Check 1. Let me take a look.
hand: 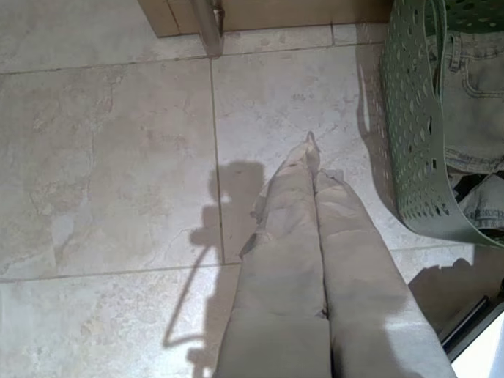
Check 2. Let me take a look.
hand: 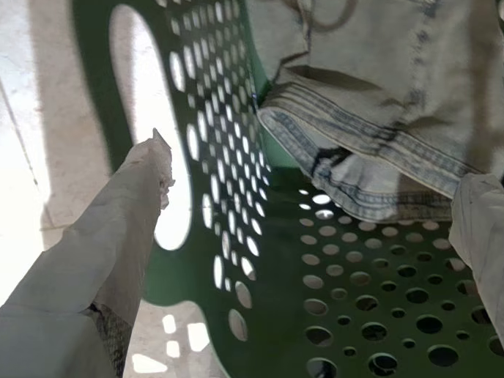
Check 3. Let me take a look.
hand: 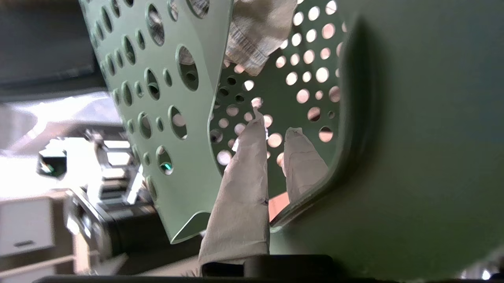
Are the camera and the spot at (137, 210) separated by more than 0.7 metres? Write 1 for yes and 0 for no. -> 0
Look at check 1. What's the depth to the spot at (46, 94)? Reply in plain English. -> The spot at (46, 94) sits about 0.806 metres away.
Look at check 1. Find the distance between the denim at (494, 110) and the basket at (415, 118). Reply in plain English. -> I'd say 0.192 metres.
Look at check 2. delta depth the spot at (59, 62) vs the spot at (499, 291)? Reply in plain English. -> Looks like 0.419 metres.
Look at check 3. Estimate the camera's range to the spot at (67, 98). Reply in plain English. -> 0.306 metres from the camera.
